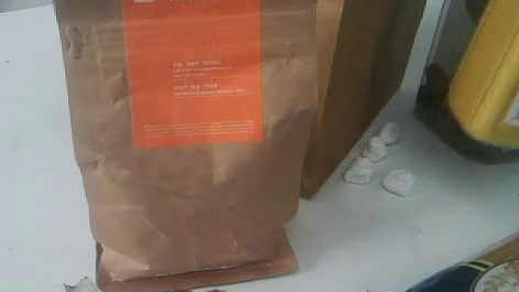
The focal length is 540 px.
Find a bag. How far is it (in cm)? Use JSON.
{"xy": [190, 62], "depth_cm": 26.6}
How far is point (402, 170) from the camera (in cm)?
40.2
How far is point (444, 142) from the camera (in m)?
0.450
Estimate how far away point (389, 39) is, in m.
0.425
